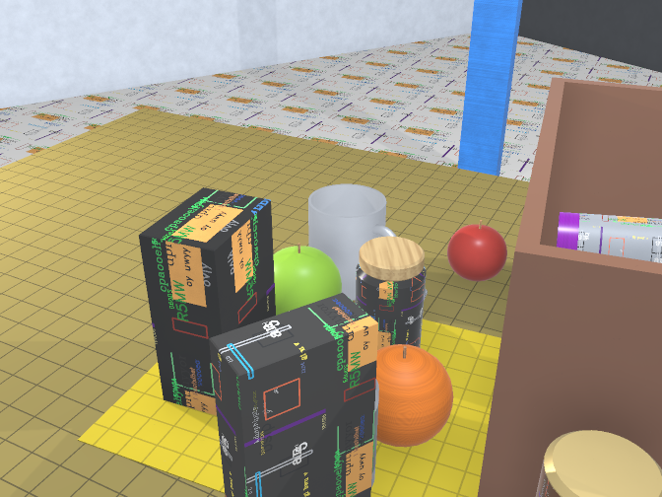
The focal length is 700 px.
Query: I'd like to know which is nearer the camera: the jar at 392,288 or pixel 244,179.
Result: the jar at 392,288
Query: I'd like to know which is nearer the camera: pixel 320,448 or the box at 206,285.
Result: pixel 320,448
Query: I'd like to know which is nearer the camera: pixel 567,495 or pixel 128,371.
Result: pixel 567,495
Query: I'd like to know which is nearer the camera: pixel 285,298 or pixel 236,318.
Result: pixel 236,318
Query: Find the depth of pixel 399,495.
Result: 51.9 centimeters
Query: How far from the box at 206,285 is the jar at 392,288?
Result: 16.1 centimeters
